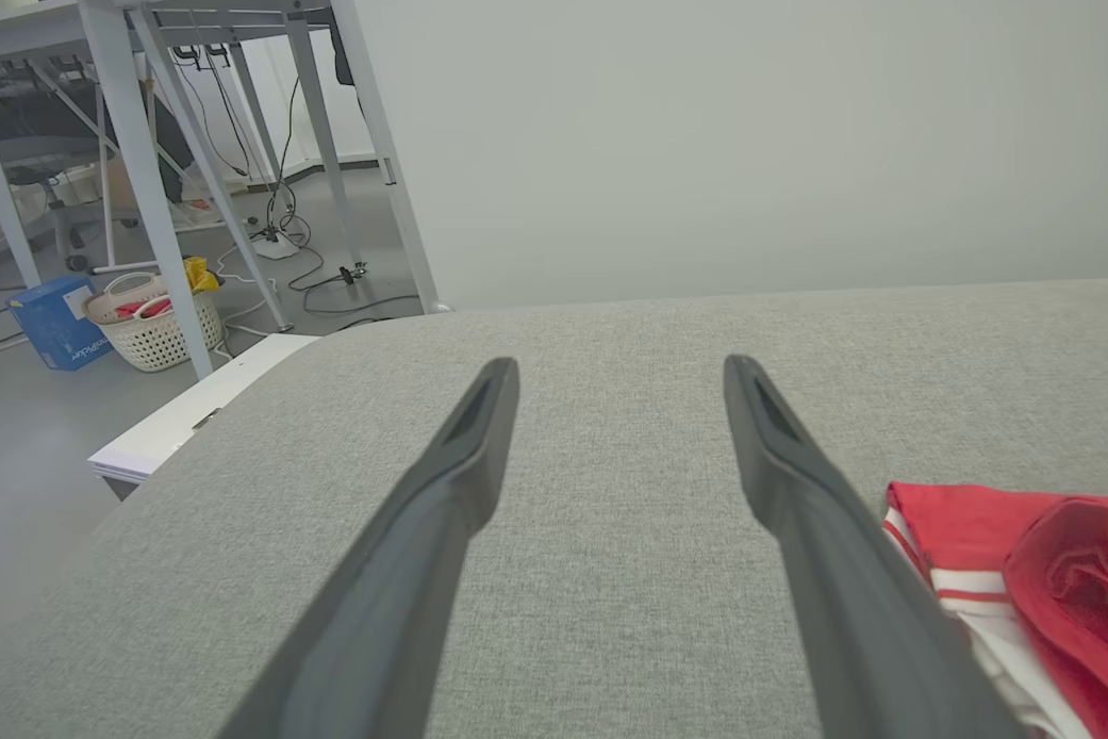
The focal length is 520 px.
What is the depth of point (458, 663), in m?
0.205
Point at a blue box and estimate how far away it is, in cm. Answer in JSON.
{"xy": [56, 317], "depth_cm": 127.0}
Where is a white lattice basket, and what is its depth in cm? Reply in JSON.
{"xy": [147, 329], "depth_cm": 118.7}
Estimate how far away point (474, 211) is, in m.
0.689
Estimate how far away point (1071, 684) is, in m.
0.150
